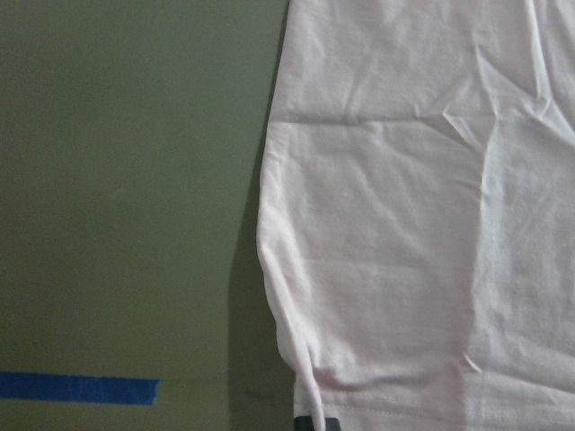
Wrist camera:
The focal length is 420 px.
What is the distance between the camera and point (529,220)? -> 8.0 in
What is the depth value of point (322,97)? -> 7.5 in
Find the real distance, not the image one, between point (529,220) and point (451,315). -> 2.4 in
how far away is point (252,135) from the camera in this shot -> 7.2 in
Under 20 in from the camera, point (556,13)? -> yes
